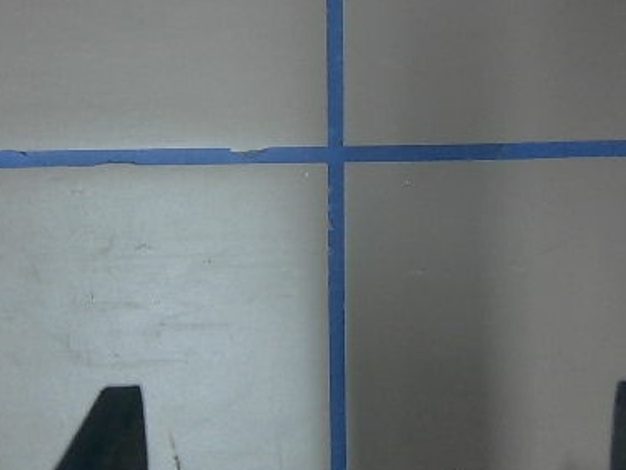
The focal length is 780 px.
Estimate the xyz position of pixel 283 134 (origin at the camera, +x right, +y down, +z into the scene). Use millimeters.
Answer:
(-18, -61, 471)

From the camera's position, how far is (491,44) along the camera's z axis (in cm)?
46.2

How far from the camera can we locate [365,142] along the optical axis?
47.1 centimetres

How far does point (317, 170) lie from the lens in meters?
0.474

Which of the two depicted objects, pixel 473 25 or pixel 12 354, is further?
pixel 12 354

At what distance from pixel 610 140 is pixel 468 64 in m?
0.099

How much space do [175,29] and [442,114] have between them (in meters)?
0.168

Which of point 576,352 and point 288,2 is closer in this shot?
point 288,2

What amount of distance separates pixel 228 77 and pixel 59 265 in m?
0.156

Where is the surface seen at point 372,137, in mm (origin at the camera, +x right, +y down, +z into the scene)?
(36, -59, 471)

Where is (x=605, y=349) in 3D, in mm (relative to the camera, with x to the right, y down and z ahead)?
(183, 72, 489)

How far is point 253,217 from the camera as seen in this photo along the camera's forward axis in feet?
1.569

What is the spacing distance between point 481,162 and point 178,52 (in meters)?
0.195

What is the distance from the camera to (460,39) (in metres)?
0.462

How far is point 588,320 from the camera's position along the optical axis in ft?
1.596

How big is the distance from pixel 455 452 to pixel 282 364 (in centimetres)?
12.4

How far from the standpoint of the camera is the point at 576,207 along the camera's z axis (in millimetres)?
476

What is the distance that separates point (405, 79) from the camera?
0.466 m

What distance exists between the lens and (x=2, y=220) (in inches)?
18.89

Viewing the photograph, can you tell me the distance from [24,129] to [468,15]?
10.87 inches

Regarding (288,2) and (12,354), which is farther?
(12,354)
